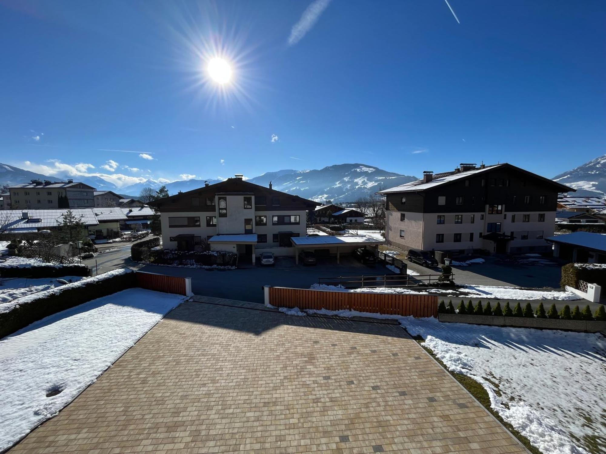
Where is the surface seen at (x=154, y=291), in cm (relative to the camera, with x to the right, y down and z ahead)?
(-1035, 452, 1739)

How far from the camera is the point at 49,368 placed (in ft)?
28.3

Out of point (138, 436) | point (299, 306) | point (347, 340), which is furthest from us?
point (299, 306)

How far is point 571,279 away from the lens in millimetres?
16922

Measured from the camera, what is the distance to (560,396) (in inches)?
335

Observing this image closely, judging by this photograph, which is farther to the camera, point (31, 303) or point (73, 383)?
point (31, 303)

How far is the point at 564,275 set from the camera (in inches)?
696

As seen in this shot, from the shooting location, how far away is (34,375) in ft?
27.1

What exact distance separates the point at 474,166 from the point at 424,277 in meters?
24.3

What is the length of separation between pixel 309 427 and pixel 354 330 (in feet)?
19.7

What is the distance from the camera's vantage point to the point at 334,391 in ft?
25.8

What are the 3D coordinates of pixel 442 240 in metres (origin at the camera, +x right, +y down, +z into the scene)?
(17.45, 1.72, 31.03)

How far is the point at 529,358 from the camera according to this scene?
10.5 metres

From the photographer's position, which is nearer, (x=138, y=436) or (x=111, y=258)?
(x=138, y=436)

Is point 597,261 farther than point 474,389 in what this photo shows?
Yes

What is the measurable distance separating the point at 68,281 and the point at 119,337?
891 centimetres

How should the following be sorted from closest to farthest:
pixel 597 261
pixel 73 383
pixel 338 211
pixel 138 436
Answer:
pixel 138 436
pixel 73 383
pixel 597 261
pixel 338 211

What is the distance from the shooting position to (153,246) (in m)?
32.0

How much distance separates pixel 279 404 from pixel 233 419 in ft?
4.35

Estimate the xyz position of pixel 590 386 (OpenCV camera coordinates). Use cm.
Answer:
(1065, 592, 923)

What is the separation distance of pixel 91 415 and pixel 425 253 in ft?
97.4

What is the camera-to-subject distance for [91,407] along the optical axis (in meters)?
7.14

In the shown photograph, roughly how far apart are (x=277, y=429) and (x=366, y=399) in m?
2.80
